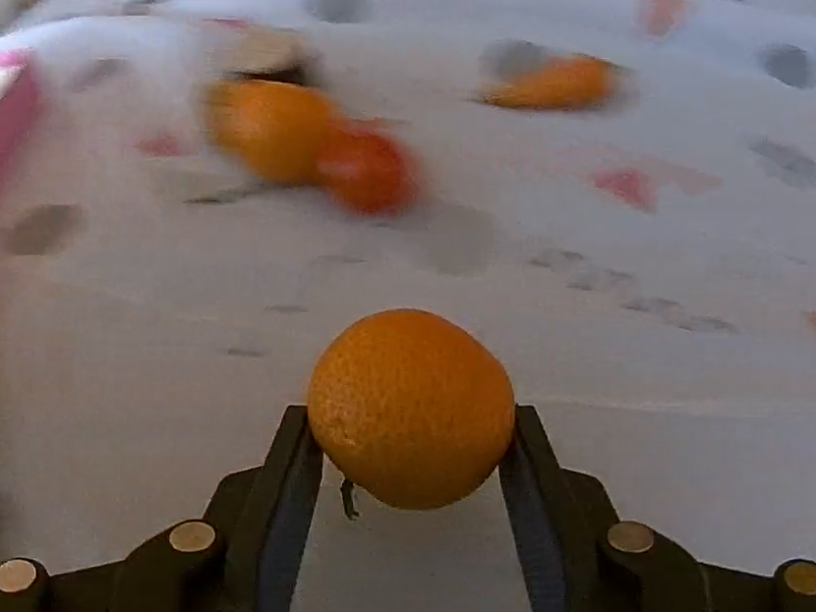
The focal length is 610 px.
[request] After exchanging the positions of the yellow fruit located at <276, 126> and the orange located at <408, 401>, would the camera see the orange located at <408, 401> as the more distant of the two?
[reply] yes
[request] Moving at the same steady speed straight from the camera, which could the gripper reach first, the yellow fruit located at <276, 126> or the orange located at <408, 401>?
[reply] the orange
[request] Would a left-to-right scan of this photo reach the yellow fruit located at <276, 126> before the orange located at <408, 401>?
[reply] yes
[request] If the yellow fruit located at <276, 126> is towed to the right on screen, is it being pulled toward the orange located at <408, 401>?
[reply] yes
